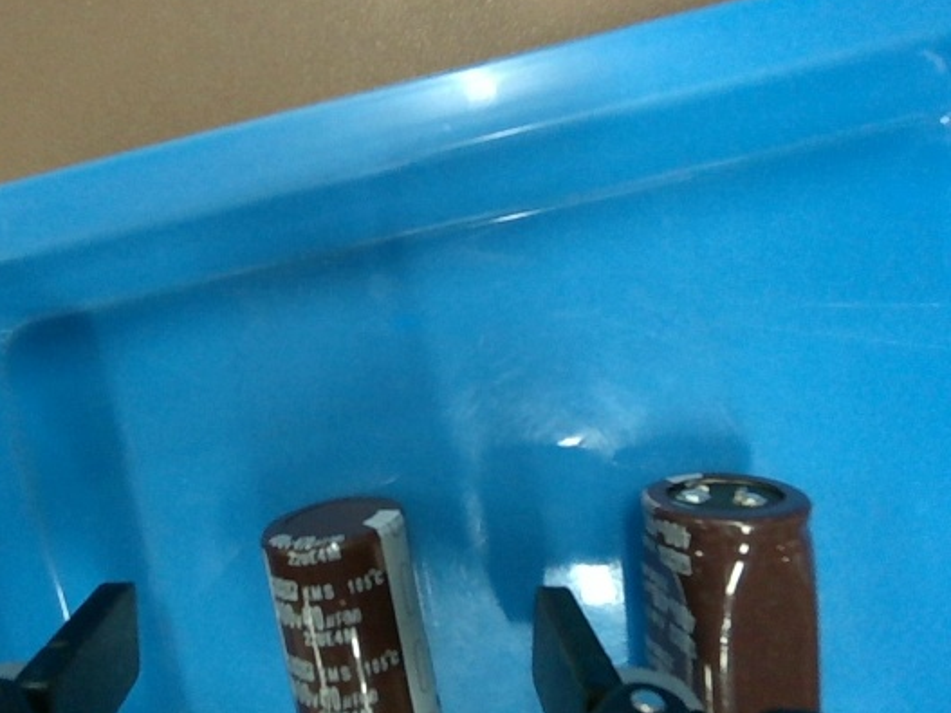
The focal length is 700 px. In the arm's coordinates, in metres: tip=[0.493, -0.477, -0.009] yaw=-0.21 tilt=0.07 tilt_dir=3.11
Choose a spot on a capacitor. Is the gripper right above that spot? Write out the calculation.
Capacitor: at (347, 634)
Where the gripper would land: (335, 626)
Gap right in the image ≈ 0.007 m
Gap up in the image ≈ 0.015 m
Image right, in the arm's axes = (cos(yaw), sin(yaw)) = (cos(-0.21), sin(-0.21)) = (0.978, -0.208)
Image up, in the arm's axes = (-sin(yaw), cos(yaw)) = (0.208, 0.978)
Move = gap right × image right + gap up × image up = 0.007 × (0.978, -0.208) + 0.015 × (0.208, 0.978) = (0.010, 0.013) m
Target = tip + move = (0.493, -0.477) + (0.010, 0.013) = (0.503, -0.464) m
Length of the move = √(0.010² + 0.013²) = 0.016 m
Lined up (within 0.02 m)? 0.016 < 0.02, so yes
